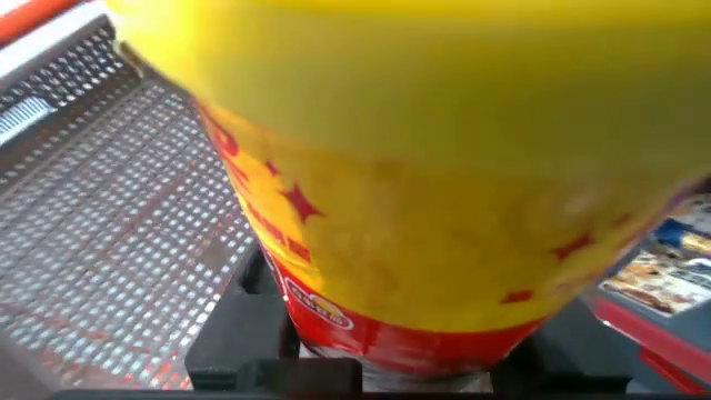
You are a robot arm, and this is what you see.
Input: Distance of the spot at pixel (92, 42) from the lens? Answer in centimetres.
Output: Looks like 41 centimetres.
